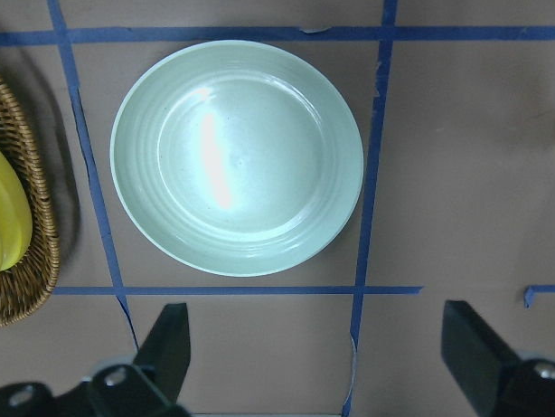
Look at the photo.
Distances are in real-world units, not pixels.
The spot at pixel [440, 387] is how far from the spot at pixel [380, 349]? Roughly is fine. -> 10cm
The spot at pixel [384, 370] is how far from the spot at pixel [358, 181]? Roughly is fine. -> 25cm
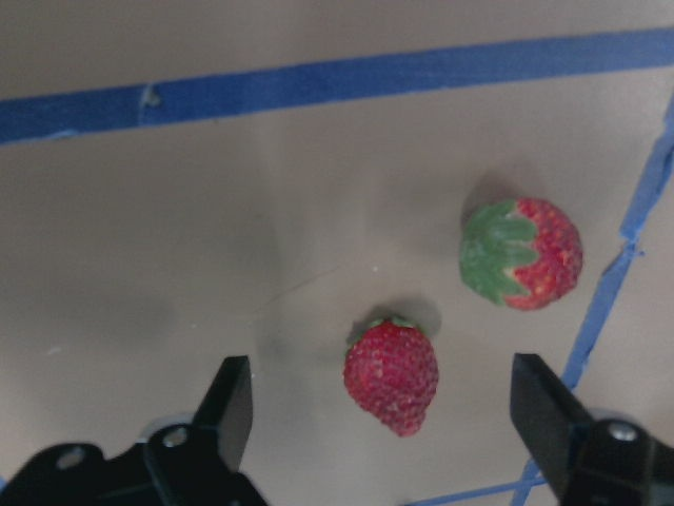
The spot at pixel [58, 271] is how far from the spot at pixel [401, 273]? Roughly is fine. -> 10cm
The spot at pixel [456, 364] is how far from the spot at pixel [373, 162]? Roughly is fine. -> 10cm
